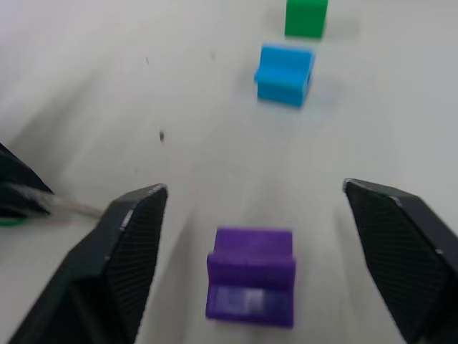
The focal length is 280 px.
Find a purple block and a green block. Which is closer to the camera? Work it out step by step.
Purple block: pixel (252, 261), depth ≈ 9.0 cm
Green block: pixel (305, 14), depth ≈ 20.1 cm
Compare the depths: 9.0 < 20.1
Closer: purple block
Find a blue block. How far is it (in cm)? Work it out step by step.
Position in the image: (283, 74)
Edge pixels: (278, 101), (288, 47)
Apparent size = sqrt((288 - 278)^2 + (101 - 47)^2) = 55 px
Actual size ≈ 3.1 cm
Depth = focal length * actual size / apparent size = 280 * 3.1 / 55 = 15.8 cm
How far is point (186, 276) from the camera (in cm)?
11.3
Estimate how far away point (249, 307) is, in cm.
9.2
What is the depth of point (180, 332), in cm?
10.0
